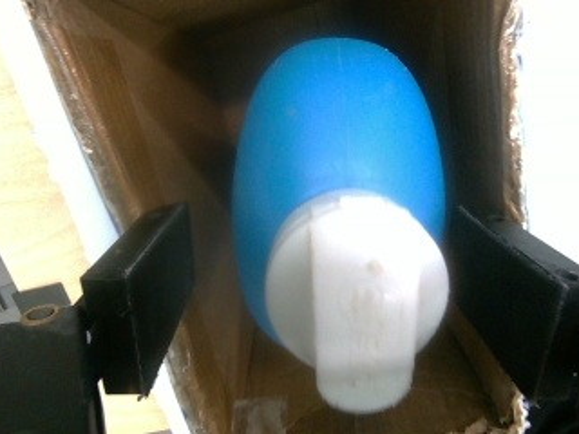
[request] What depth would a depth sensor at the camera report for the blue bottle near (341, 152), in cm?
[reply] Around 7.0 centimetres.
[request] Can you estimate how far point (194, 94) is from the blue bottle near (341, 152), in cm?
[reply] Around 13.6 centimetres.
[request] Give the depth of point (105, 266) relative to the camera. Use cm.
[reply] Around 6.8 centimetres.
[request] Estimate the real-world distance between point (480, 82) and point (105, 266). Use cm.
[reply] Around 9.3 centimetres.
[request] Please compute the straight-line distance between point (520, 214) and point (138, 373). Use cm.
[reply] Around 8.1 centimetres.
